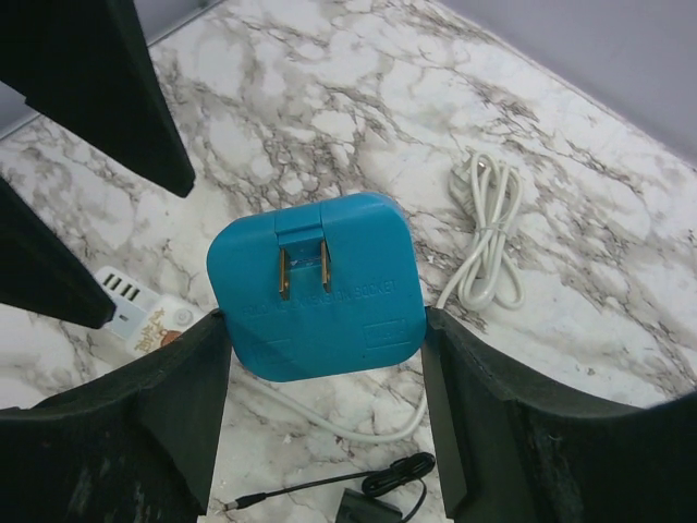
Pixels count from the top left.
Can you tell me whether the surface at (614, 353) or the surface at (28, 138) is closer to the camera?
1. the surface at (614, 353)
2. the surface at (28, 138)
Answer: 1
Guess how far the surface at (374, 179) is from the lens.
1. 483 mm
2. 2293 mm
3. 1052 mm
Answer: 1
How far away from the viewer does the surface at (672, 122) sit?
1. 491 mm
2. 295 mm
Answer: 1
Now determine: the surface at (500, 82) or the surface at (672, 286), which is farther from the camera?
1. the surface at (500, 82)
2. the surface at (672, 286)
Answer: 1
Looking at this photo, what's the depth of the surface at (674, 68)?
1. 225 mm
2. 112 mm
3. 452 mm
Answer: 3
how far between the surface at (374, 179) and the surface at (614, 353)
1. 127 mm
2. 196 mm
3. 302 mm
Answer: 3
